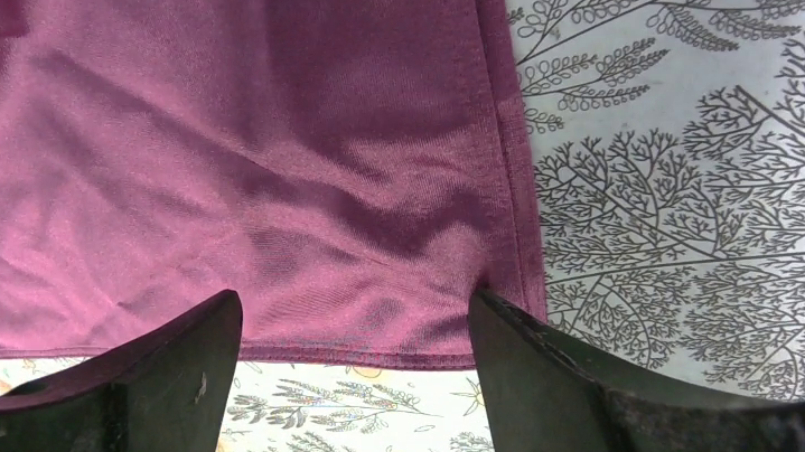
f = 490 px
**Question:** How far must I translate sideways so my jaws align with the cloth at x=172, y=133 (cm)?
**Answer:** Maybe 5.7 cm left.

**Question:** Determine the axial distance between the fingertips and the cloth at x=172, y=133. (Unit: cm)
**Answer:** About 4.1 cm, forward only.

